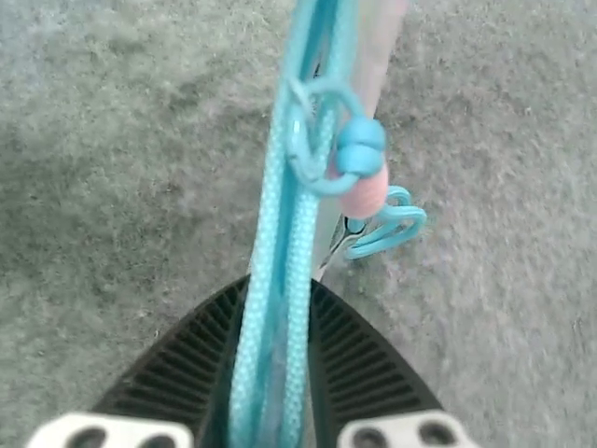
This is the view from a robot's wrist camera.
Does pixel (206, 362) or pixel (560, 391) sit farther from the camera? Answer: Pixel (560, 391)
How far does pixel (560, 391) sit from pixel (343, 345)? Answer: 21.5 cm
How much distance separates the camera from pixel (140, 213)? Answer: 19.0 cm
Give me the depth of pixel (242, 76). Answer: 21.6 cm
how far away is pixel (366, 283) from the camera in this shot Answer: 22.0 cm
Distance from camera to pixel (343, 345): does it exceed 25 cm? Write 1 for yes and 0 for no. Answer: 0
